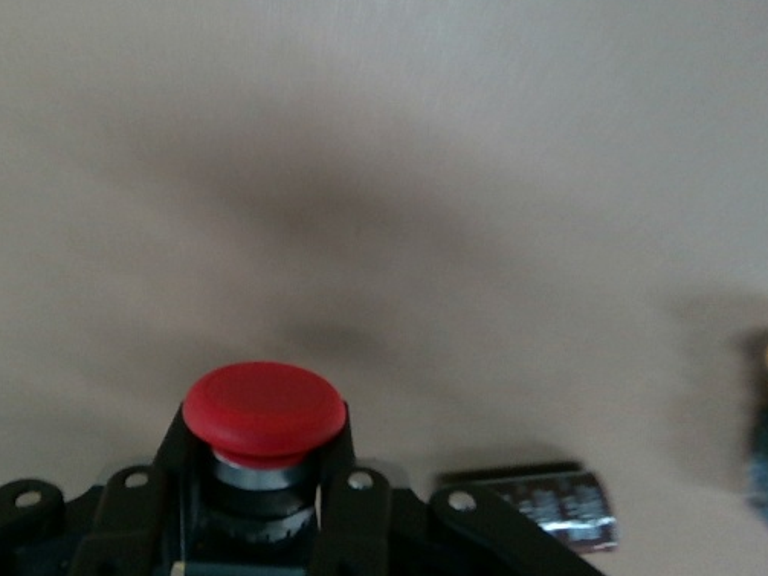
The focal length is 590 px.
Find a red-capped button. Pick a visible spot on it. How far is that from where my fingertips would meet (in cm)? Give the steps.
Where the fingertips would meet: pixel (267, 439), depth ≈ 16.4 cm
Red-capped button: pixel (263, 413), depth ≈ 13.3 cm
Ahead = object depth − fingertip depth = 13.3 − 16.4 = -3.1 cm
Right of the fingertips ≈ 0.1 cm
Down from the fingertips ≈ -1.7 cm
Total distance = √(ahead² + right² + down²) = √((-3.1)² + 0.1² + (-1.7)²) = 3.5 cm
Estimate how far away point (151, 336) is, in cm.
24.2
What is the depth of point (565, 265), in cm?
22.1
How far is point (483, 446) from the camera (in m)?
0.24
